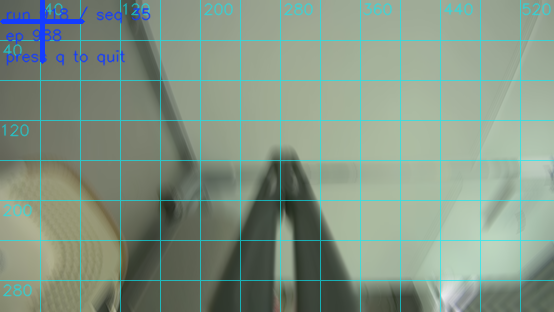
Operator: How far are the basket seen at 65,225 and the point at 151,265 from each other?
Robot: about 26.1cm
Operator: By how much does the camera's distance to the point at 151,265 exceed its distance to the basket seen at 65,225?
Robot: about 18.2cm
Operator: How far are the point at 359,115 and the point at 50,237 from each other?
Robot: about 87.4cm
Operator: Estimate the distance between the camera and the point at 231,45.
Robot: about 64.4cm
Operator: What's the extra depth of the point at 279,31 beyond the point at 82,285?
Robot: about 22.6cm
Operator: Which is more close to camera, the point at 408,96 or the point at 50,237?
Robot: the point at 50,237
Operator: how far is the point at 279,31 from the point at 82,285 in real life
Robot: about 76.4cm
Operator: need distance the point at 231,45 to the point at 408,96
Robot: about 59.5cm
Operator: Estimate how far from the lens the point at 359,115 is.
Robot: about 74.5cm
